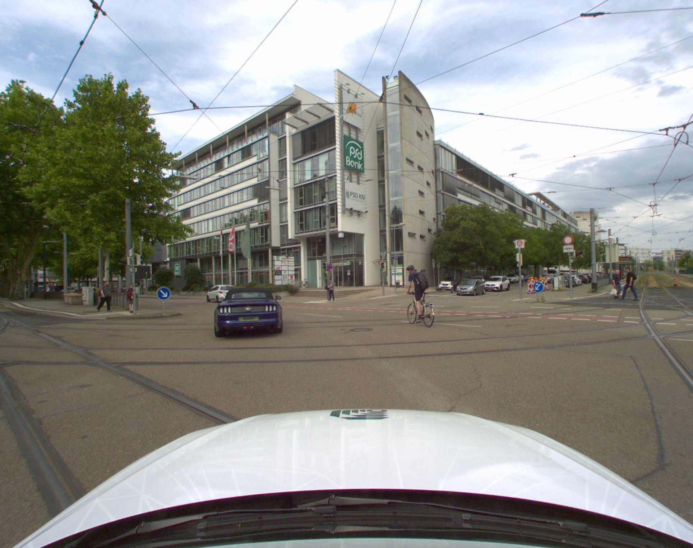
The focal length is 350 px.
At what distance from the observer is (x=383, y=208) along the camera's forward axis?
4453 cm

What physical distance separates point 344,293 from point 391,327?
22628 mm

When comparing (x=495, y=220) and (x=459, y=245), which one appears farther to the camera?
(x=495, y=220)

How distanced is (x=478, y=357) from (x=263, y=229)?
1982 inches

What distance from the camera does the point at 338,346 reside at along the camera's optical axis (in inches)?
310

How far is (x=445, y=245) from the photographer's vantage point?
42.7m

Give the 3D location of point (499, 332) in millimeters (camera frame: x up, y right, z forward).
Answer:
(-1545, 4114, 9239)

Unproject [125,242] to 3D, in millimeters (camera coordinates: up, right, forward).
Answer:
(2296, -16088, 25792)

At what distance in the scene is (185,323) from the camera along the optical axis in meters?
14.0

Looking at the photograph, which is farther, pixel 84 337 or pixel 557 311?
pixel 557 311

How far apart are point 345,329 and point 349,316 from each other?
166 inches

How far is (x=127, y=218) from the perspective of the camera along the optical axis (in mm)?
21516

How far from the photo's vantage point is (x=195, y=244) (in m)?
66.0

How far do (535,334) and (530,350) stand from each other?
2070 mm

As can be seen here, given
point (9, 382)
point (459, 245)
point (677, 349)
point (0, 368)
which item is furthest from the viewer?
point (459, 245)

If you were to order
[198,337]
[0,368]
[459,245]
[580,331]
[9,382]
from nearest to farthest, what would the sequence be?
[9,382]
[0,368]
[580,331]
[198,337]
[459,245]

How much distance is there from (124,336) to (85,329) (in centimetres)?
371

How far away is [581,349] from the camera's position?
6815 mm

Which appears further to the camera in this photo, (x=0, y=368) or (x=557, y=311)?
(x=557, y=311)

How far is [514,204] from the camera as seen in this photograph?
76629 millimetres

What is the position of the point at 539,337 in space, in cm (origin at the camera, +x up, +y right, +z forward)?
(-150, 465, 828)

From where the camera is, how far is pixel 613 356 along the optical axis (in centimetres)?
615

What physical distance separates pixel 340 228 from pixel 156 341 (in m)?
31.0
